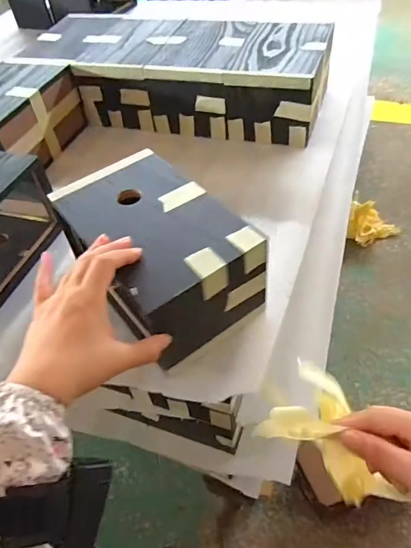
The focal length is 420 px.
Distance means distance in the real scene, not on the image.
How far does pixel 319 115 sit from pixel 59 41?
50.7 cm

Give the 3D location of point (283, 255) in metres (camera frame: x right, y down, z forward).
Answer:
(0.096, -0.023, 0.526)

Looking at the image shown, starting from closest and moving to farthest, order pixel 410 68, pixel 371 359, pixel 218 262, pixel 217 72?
pixel 218 262 < pixel 217 72 < pixel 371 359 < pixel 410 68

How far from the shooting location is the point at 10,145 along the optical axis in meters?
0.622

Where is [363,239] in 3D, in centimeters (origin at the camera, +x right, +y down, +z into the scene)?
(42.9, -9.3, 115.6)

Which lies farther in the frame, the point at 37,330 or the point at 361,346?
the point at 361,346

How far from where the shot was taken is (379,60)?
6.453 feet

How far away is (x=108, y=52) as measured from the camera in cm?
72.8

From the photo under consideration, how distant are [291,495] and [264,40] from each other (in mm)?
798

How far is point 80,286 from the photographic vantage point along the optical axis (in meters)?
0.341

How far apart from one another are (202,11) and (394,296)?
987mm

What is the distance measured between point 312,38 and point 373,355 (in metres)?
0.749

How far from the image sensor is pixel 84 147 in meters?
0.761

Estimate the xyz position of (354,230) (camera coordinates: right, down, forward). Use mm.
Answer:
(407, -120, 1163)

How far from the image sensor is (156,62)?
0.686 m

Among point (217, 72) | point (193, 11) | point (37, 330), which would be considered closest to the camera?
point (37, 330)

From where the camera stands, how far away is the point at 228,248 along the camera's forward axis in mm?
387

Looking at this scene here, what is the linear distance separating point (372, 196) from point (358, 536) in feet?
3.141

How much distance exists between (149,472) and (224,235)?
61.5 cm

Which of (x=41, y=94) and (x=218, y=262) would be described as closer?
(x=218, y=262)

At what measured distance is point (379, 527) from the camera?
726mm

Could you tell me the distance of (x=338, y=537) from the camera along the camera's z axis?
2.417ft
